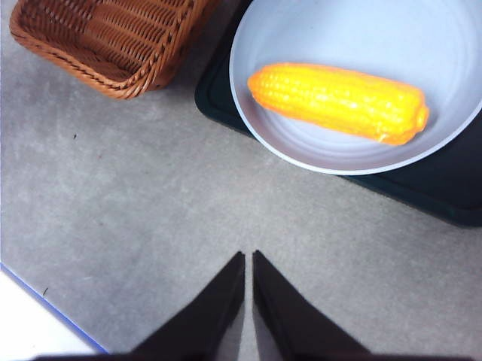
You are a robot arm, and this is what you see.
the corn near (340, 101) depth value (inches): 9.5
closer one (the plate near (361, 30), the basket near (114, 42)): plate
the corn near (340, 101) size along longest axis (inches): 5.3
